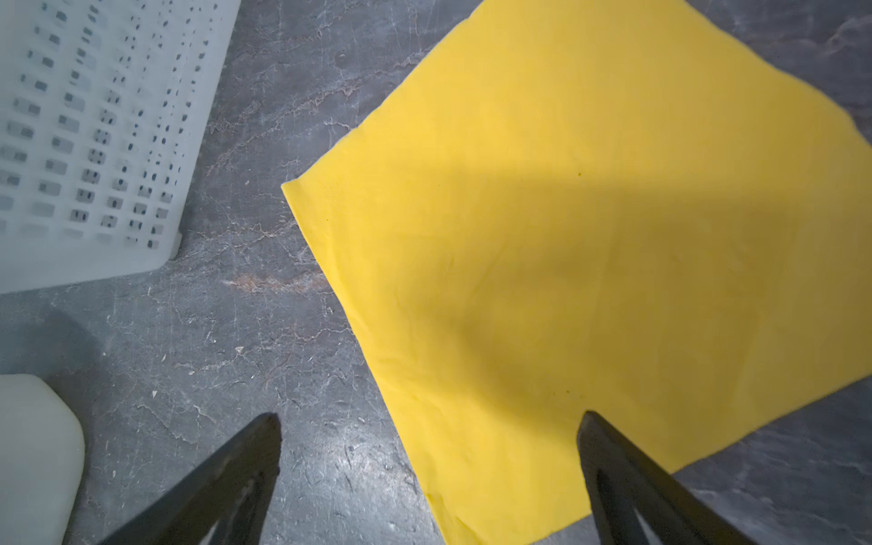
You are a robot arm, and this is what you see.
the white perforated basket near [83, 61] up/down offset (gripper frame) (cm; positive means down)	-10.3
required lateral move for the white perforated basket near [83, 61]	left
the yellow napkin near [586, 225] lateral side	right
